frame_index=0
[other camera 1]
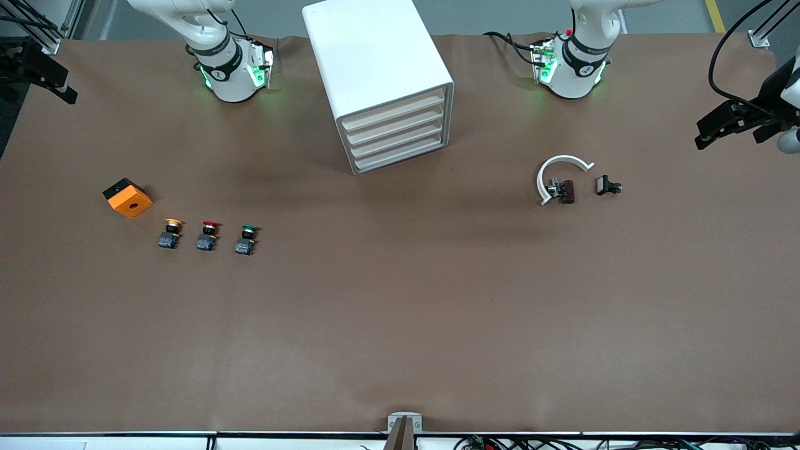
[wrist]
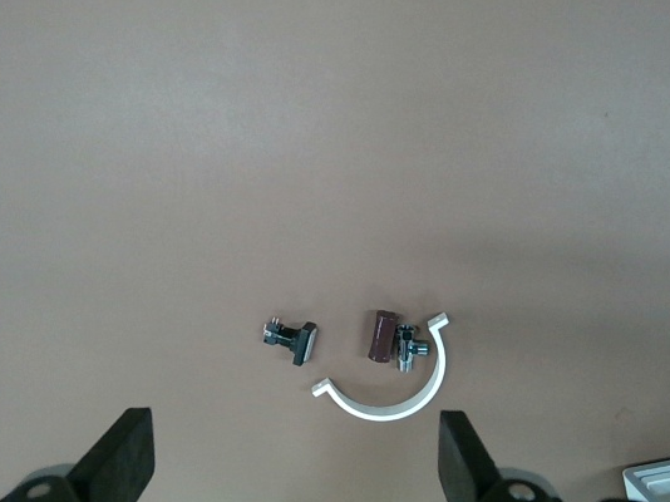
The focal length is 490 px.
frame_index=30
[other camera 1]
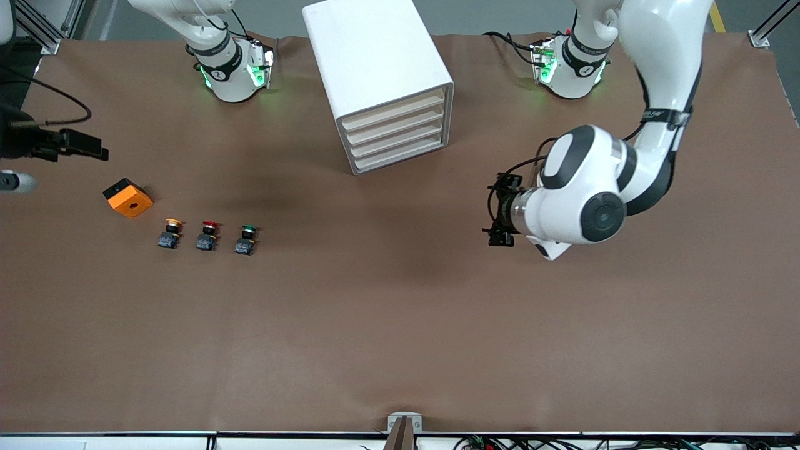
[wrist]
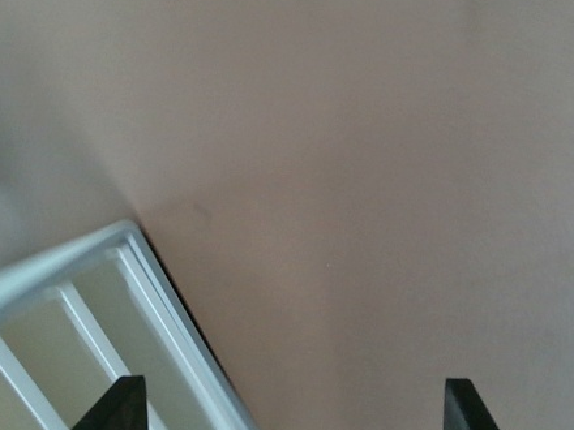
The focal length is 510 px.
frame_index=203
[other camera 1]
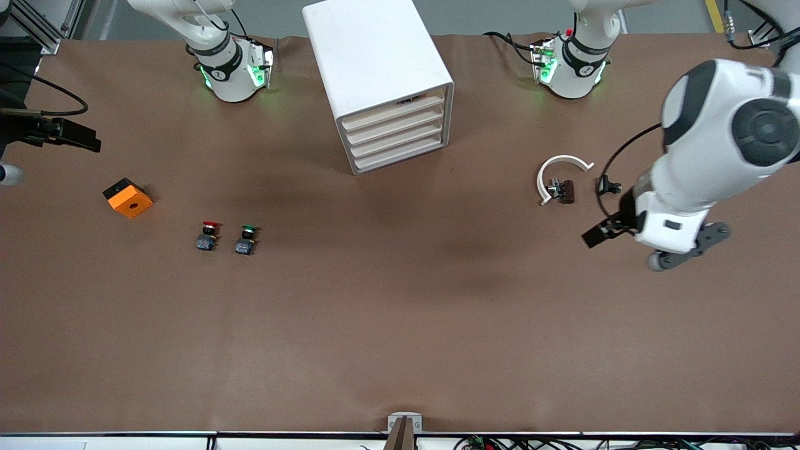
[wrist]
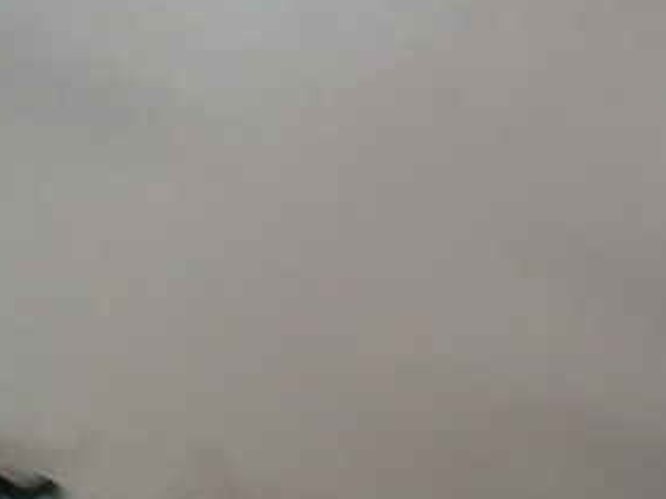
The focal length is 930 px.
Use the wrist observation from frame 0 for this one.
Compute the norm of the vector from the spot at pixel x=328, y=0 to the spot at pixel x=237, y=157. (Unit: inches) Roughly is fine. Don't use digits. Eight inches.
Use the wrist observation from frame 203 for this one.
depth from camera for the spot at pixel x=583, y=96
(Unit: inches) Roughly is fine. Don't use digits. Eighteen inches.
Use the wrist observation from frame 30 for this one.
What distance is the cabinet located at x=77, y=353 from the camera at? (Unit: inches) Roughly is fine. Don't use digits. Eighteen inches.
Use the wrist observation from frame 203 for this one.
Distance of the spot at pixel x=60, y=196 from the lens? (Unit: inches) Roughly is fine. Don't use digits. Twenty inches.
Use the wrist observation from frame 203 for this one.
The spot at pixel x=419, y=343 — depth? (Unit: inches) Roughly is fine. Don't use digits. Nineteen inches.
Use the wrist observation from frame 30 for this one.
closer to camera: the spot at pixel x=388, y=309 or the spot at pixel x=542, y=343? The spot at pixel x=542, y=343.
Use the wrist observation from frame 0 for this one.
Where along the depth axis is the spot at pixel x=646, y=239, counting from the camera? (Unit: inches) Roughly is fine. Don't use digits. Twenty-four inches.
